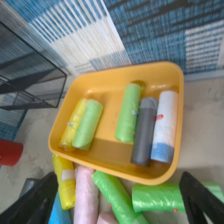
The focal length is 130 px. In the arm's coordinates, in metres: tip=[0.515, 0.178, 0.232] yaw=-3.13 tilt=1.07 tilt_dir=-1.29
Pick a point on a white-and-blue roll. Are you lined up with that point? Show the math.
White-and-blue roll: pixel (165, 124)
Where the gripper would land if it went straight down: (160, 188)
Error right in the image: about 0.029 m
Error up in the image: about 0.110 m
Image right, in the arm's axes = (cos(yaw), sin(yaw)) = (cos(-3.13), sin(-3.13)) = (-1.000, -0.012)
Image up, in the arm's axes = (-sin(yaw), cos(yaw)) = (0.012, -1.000)
Move = error right * image right + error up * image up = 0.029 * (-1.000, -0.012) + 0.110 * (0.012, -1.000) = (-0.028, -0.110) m
Goal = tip + move = (0.515, 0.178) + (-0.028, -0.110) = (0.487, 0.068) m
Distance to move = sqrt((-0.028)^2 + (-0.110)^2) = 0.114 m
Lined up (within 0.02 m)? 0.114 >= 0.02, so no
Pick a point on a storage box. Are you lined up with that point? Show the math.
Storage box: pixel (112, 85)
Where the gripper would land if it went straight down: (160, 188)
Error right in the image: about -0.112 m
Error up in the image: about 0.277 m
Image right, in the arm's axes = (cos(yaw), sin(yaw)) = (cos(-3.13), sin(-3.13)) = (-1.000, -0.012)
Image up, in the arm's axes = (-sin(yaw), cos(yaw)) = (0.012, -1.000)
Move = error right * image right + error up * image up = -0.112 * (-1.000, -0.012) + 0.277 * (0.012, -1.000) = (0.115, -0.276) m
Goal = tip + move = (0.515, 0.178) + (0.115, -0.276) = (0.630, -0.098) m
Distance to move = sqrt(0.115^2 + (-0.276)^2) = 0.299 m
Lined up (within 0.02 m)? 0.299 >= 0.02, so no
